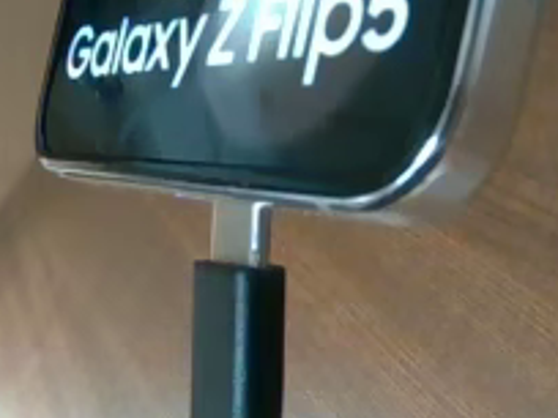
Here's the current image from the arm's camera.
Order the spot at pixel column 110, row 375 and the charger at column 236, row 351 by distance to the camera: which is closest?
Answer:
The charger at column 236, row 351.
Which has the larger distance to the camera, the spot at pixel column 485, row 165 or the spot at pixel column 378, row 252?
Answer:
The spot at pixel column 378, row 252.
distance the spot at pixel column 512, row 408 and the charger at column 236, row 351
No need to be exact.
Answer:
About 25 cm.
